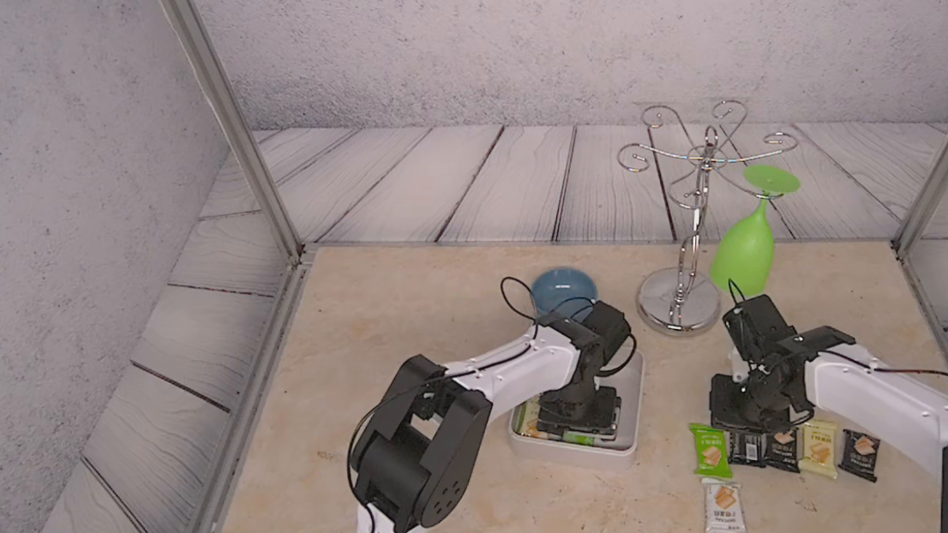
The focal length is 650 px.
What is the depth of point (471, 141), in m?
1.105
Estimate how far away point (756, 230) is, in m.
0.884
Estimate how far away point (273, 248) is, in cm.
123.0
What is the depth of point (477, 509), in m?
0.906
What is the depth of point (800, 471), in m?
0.932
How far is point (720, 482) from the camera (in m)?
0.920
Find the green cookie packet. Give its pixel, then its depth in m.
(711, 447), 0.949 m
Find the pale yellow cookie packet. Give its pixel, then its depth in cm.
(819, 439), 95.9 cm
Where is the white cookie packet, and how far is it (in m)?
(725, 514), 0.882 m
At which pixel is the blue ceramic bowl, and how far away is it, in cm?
(555, 293), 112.7 cm
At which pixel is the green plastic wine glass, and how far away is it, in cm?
(743, 250), 89.6 cm
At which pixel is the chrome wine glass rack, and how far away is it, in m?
(684, 301), 1.126 m
